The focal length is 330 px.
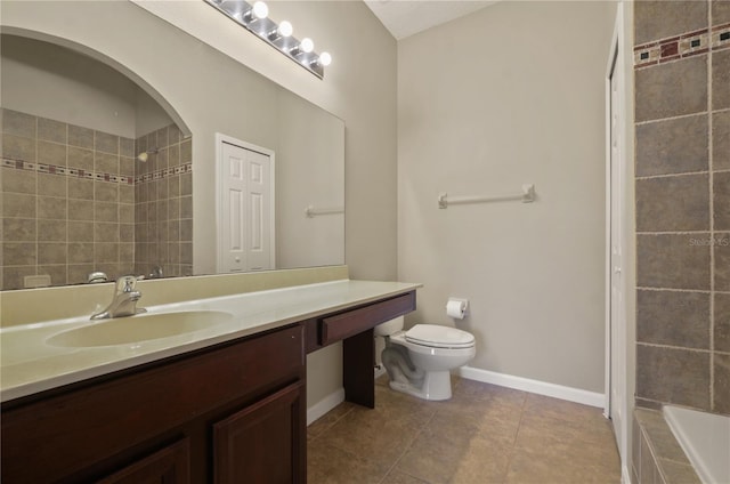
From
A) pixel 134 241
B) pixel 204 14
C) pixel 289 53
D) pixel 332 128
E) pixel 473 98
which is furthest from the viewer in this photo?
pixel 473 98

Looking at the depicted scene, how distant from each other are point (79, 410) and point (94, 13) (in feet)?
3.78

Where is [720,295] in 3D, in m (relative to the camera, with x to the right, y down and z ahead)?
(1.26, 0.19, 1.16)

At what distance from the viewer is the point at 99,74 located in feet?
3.39

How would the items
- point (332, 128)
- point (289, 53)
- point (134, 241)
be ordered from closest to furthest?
1. point (134, 241)
2. point (289, 53)
3. point (332, 128)

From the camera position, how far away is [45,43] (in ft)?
3.04

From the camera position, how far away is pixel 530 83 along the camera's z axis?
2170 millimetres

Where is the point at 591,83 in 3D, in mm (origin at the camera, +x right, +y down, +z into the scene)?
(1377, -961, 1987)

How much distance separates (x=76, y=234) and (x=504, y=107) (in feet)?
7.88

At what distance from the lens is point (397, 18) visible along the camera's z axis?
244cm

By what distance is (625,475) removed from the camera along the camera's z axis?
1327 millimetres

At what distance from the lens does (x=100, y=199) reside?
1034mm

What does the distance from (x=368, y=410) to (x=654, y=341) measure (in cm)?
142

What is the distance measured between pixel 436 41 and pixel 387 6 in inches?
18.1

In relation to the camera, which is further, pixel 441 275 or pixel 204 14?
pixel 441 275

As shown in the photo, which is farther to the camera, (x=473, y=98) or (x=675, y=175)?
(x=473, y=98)

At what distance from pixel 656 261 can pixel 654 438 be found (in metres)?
0.61

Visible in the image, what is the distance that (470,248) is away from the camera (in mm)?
2371

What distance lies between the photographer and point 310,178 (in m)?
1.83

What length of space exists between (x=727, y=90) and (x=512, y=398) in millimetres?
1819

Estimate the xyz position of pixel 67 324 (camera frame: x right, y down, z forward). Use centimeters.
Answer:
(-80, 22, 88)

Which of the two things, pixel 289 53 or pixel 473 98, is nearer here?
pixel 289 53

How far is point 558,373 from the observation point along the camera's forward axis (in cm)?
209
